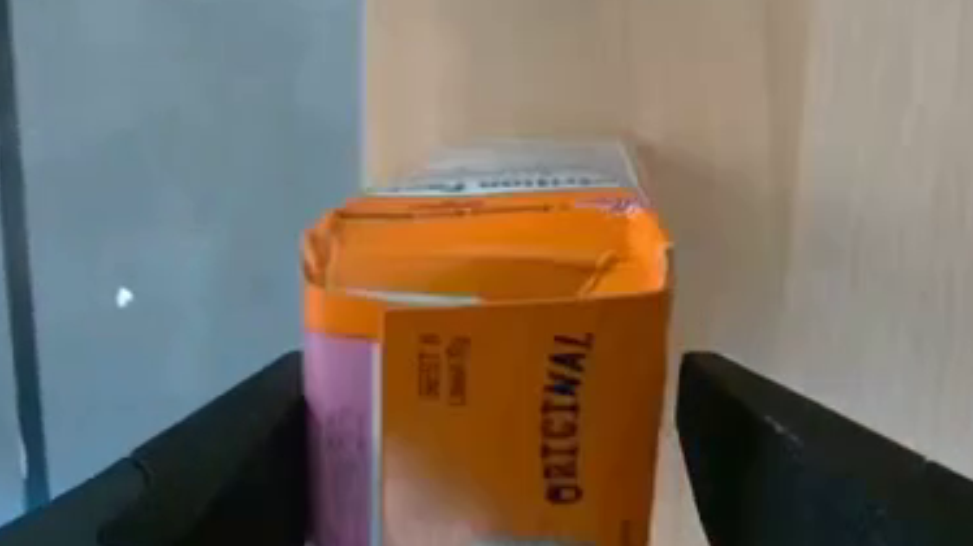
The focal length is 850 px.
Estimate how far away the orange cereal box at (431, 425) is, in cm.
8.6
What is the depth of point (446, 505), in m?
0.082
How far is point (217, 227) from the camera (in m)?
1.528
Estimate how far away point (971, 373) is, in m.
0.174
